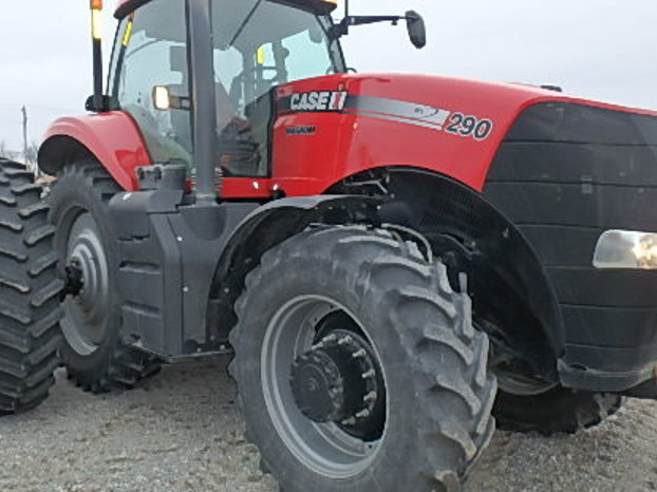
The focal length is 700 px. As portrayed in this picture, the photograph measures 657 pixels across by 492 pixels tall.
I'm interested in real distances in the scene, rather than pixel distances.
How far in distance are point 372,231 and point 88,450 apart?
1851mm

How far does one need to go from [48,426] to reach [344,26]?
2828 millimetres

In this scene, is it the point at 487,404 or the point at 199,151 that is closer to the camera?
the point at 487,404

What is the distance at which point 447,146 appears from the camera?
280 centimetres

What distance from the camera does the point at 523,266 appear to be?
2.75 metres

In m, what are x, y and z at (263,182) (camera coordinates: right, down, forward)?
(-0.34, -0.33, 3.62)

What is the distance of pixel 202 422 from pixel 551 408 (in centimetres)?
182

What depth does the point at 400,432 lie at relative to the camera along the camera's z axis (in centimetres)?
239

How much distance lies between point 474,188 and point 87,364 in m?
2.71

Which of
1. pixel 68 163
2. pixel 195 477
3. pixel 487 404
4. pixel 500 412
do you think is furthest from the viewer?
pixel 68 163

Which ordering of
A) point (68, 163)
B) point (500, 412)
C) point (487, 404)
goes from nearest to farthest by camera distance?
point (487, 404) < point (500, 412) < point (68, 163)

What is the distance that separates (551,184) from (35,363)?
2748 millimetres

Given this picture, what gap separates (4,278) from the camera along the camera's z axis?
3.61 meters

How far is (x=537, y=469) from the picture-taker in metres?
3.21

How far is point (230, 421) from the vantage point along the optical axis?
380 centimetres

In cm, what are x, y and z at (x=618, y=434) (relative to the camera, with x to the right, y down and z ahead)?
(151, 98, 369)

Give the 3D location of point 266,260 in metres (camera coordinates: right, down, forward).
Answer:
(-0.26, 0.06, 2.89)

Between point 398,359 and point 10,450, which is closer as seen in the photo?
point 398,359

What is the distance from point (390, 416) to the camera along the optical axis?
244 centimetres

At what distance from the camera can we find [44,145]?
15.6ft

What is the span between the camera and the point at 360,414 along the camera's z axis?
2.68 metres

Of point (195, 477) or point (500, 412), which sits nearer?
point (195, 477)

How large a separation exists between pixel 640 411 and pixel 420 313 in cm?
237
